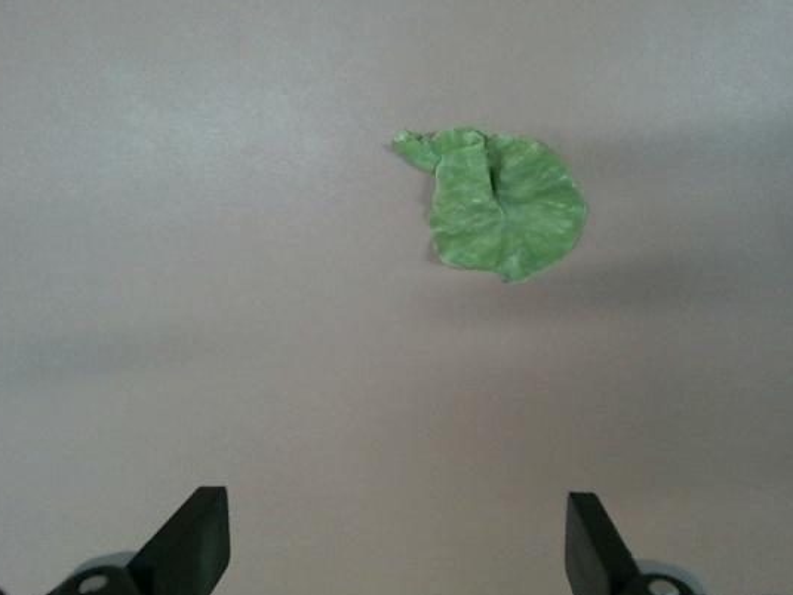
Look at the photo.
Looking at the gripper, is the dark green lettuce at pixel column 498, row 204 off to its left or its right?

The answer is right.

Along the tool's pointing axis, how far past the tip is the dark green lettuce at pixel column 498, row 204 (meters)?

0.263 m ahead.

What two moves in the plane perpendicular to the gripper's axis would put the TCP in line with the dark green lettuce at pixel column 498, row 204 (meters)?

The gripper should go 0.056 m right and 0.111 m up.

